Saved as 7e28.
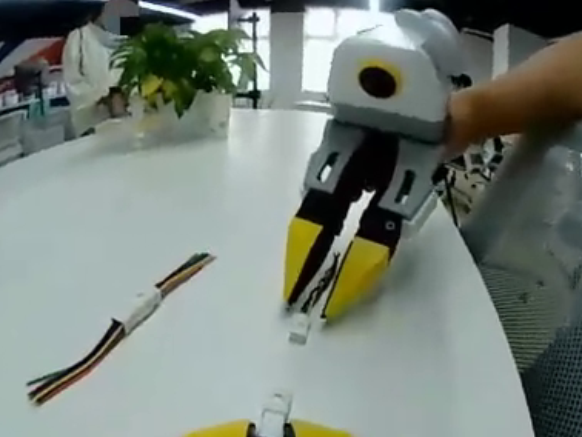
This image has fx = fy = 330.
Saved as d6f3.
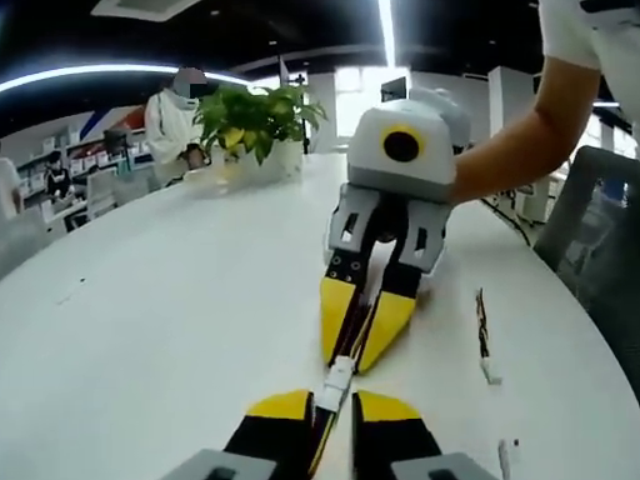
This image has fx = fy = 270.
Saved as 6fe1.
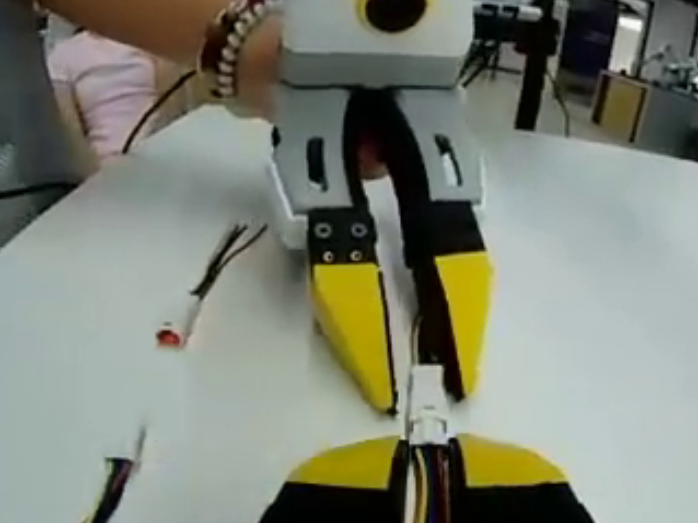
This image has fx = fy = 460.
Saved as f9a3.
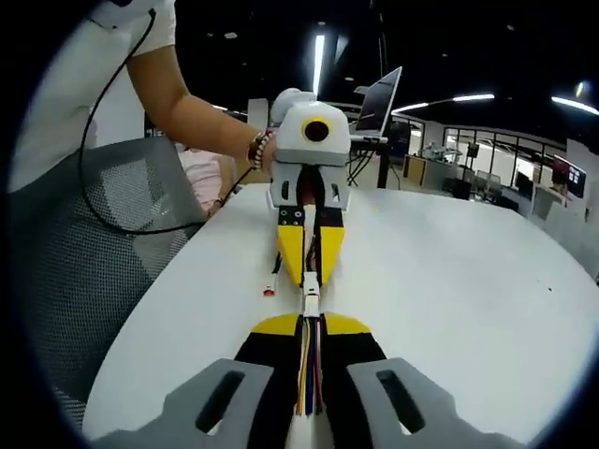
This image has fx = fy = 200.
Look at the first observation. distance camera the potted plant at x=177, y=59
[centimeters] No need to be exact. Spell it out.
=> sixty-six centimetres
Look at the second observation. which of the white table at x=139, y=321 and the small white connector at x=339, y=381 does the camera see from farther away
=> the white table
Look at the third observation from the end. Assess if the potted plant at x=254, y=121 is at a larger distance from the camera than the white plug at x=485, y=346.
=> yes
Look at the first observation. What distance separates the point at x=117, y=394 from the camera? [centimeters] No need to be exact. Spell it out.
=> twelve centimetres
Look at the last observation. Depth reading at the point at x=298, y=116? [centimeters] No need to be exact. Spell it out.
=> seventeen centimetres
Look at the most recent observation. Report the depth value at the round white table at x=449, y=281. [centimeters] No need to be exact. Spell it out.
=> nineteen centimetres
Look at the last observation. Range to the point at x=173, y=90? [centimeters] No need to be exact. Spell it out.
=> twenty-two centimetres
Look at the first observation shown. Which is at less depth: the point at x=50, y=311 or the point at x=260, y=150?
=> the point at x=50, y=311
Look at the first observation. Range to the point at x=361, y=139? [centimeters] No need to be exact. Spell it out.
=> twenty-one centimetres
